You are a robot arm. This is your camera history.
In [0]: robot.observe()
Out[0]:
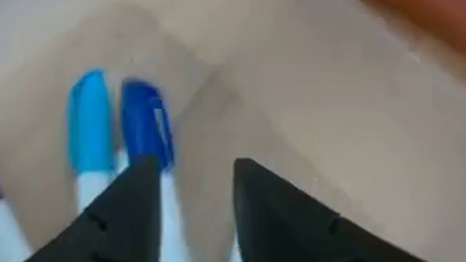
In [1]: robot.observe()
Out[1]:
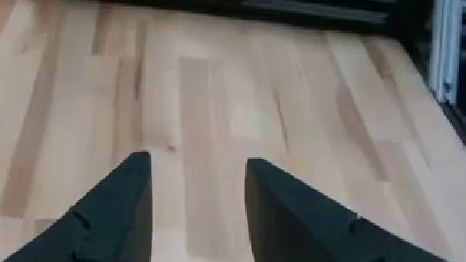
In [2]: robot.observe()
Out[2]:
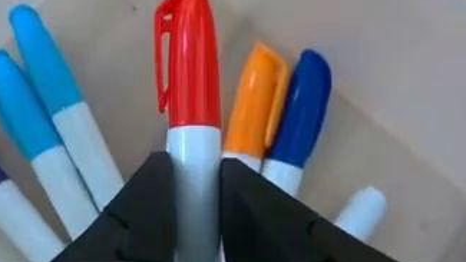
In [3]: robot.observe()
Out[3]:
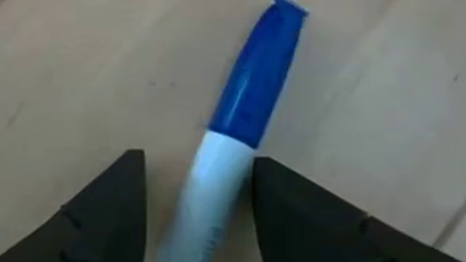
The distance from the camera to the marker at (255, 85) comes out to 10.1 centimeters.
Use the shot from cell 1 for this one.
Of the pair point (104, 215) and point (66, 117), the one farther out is point (66, 117).
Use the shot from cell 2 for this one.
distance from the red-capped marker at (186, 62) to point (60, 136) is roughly 5.8 centimeters
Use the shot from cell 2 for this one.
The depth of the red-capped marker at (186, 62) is 10.5 centimeters.
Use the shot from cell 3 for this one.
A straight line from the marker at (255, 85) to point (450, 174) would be 4.7 centimeters long.
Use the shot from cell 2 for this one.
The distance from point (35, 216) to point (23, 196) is 0.7 centimeters.
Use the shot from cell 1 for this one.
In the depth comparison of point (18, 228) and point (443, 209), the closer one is point (18, 228).
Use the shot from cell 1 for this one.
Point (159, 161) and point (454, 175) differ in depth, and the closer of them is point (159, 161).
